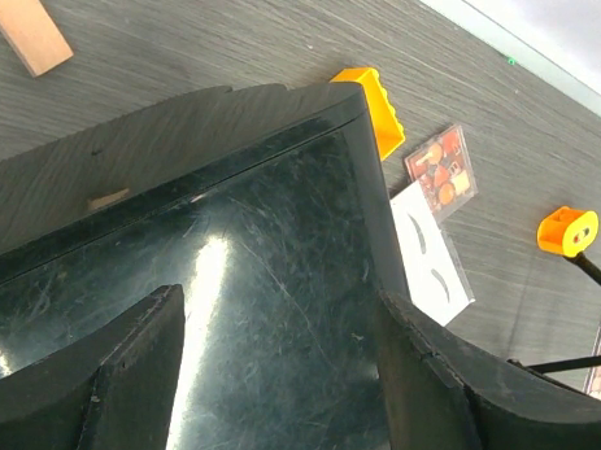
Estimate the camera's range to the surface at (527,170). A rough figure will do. 23 in.
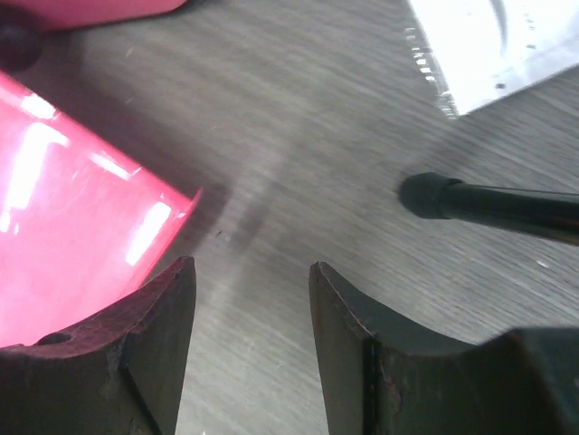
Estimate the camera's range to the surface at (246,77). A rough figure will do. 7 in.
